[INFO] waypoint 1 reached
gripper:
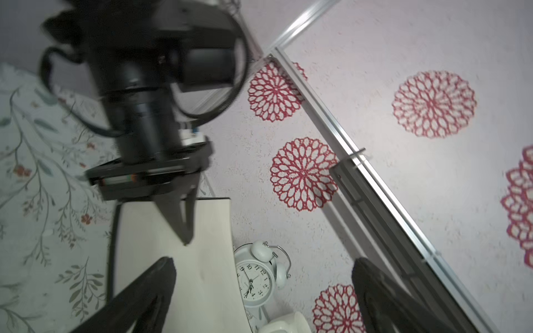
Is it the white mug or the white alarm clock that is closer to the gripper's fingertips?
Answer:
white alarm clock
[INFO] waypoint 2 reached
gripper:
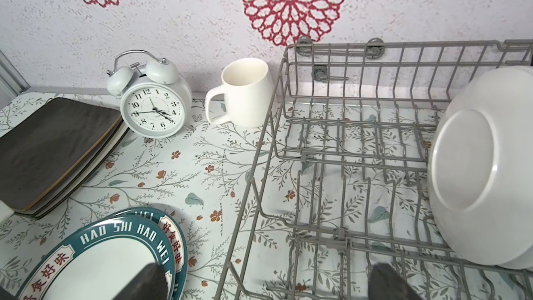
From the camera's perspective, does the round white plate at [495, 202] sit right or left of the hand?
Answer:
right
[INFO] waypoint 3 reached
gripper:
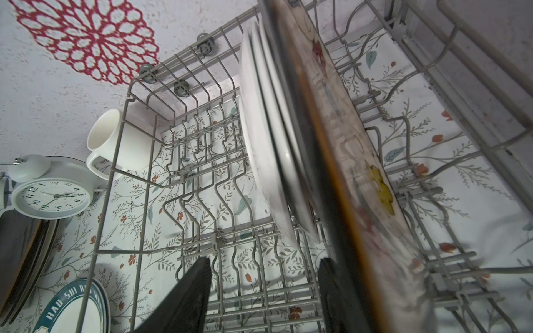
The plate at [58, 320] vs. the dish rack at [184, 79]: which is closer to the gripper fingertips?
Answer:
dish rack
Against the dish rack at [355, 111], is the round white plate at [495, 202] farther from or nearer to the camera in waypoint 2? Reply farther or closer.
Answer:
closer
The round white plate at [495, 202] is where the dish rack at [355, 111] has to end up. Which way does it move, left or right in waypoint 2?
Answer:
right
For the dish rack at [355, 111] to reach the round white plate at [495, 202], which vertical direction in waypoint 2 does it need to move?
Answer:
down
